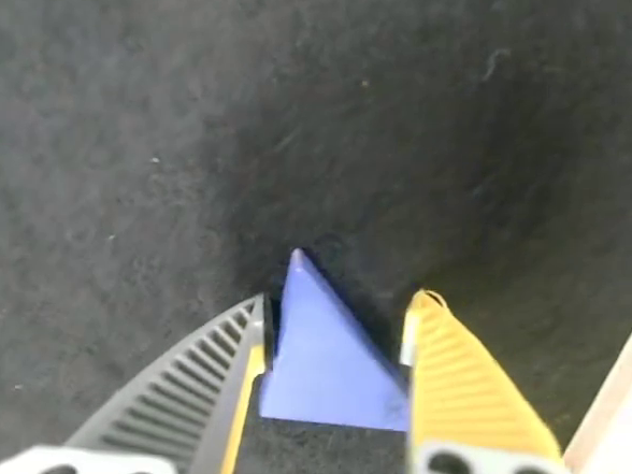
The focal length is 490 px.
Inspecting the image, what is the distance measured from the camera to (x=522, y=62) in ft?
0.275

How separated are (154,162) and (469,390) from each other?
0.071m

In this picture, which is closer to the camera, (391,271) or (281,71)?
(281,71)

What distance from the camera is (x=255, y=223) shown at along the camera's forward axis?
0.093m

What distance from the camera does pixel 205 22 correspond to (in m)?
0.076

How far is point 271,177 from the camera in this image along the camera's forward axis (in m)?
0.090

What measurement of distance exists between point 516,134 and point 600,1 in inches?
0.94

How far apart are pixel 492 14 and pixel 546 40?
0.42 inches

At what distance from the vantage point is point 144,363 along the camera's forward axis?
0.110m

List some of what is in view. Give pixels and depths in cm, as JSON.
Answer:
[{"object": "triangle", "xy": [324, 348], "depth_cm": 11.2}]

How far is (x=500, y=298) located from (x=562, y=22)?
57mm

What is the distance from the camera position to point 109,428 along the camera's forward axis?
8.1 centimetres

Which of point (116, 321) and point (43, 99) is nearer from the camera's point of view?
point (43, 99)

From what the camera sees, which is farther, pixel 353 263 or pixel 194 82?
pixel 353 263

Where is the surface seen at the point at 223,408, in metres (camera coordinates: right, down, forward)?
(-0.017, 0.031, 0.088)

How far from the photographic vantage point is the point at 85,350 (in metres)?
0.107

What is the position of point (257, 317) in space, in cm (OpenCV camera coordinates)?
(-1.3, 1.7, 10.5)

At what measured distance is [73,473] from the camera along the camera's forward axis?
0.229 feet
